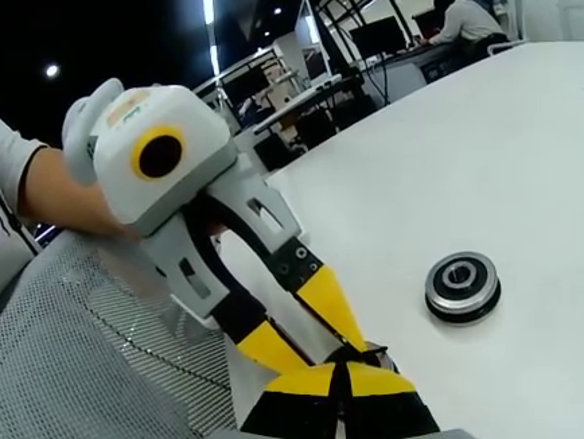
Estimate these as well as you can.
(1) Is the camera more than 2.5 inches away from the surface at (164, 182)? Write 1 for yes and 0 for no.
Solution: 1
(2) How much distance separates the camera from the surface at (167, 230) in inches? No need to be exact. Number only.
Solution: 6
(3) Please report the distance between the lens and the surface at (491, 408). I need it in inches. No need to be exact. Number only.
Solution: 3
(4) Of the two, the surface at (201, 245) and the surface at (491, 94), which one is farther back?
Solution: surface at (491, 94)
(5) Checking: how far is the surface at (152, 218) from my camera right now in inches? No need to be exact. Number only.
Solution: 6
(6) Please tell me the depth of the surface at (190, 151) as seen from the camera. I need it in inches. No need to be exact. Number only.
Solution: 5
(7) Please give distance of the surface at (491, 94) from the surface at (152, 218). I need it in inches. No need to be exact. Number only.
Solution: 21
